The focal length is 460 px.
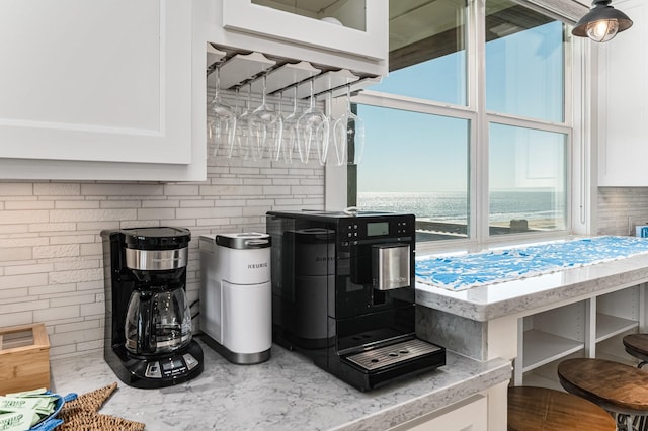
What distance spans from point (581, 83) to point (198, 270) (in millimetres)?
3072

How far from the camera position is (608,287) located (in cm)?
180

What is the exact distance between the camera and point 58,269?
4.26 feet

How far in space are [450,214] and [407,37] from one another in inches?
39.4

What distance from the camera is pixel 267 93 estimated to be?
1.68 metres

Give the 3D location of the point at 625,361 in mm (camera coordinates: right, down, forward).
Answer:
(1863, 905, 2850)

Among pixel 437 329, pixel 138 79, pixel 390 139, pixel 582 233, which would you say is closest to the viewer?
pixel 138 79

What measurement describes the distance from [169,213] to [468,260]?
1.33 meters

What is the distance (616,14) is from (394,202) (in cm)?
129

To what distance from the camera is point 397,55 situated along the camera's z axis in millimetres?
2398

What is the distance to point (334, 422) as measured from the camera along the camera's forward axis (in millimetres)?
972

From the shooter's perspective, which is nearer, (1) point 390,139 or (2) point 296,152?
(2) point 296,152

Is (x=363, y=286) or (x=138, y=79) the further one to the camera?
(x=363, y=286)

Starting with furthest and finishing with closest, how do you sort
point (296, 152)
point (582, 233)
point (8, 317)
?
point (582, 233) > point (296, 152) > point (8, 317)

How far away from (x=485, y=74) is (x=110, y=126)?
236 centimetres

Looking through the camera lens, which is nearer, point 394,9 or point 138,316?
point 138,316

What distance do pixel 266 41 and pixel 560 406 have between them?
1611 mm

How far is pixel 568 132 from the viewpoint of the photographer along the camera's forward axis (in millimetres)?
3332

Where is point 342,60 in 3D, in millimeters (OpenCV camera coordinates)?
(56, -463, 1371)

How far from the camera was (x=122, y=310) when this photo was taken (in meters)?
1.26

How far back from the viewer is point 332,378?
1.20m

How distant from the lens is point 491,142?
114 inches

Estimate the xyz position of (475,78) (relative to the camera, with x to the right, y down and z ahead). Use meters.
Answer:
(0.89, -0.81, 2.71)
